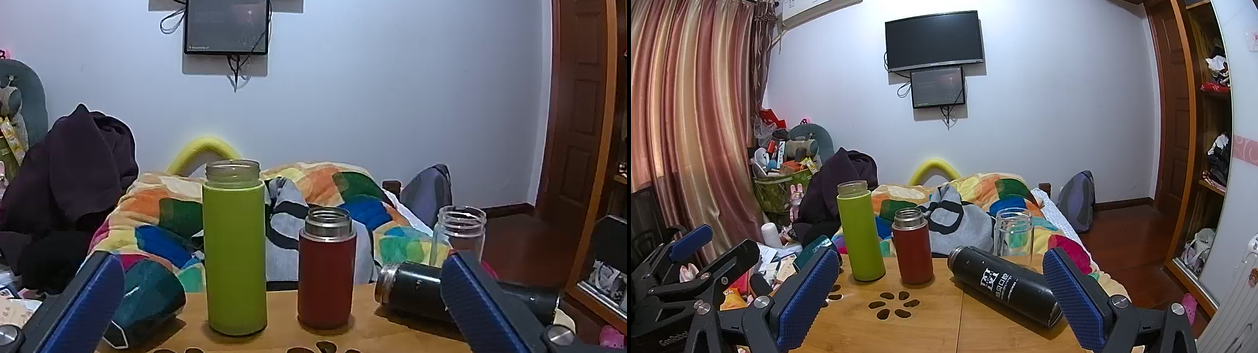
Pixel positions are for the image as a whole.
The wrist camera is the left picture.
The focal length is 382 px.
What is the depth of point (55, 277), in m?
0.69
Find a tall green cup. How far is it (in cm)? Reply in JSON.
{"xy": [234, 248], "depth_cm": 35.4}
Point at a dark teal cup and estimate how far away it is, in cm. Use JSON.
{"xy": [143, 303], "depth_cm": 33.1}
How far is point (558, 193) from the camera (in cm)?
204.6
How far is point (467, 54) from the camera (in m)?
2.05
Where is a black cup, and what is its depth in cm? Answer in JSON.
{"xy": [413, 290], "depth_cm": 37.5}
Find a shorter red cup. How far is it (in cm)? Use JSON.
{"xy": [326, 269], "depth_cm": 36.8}
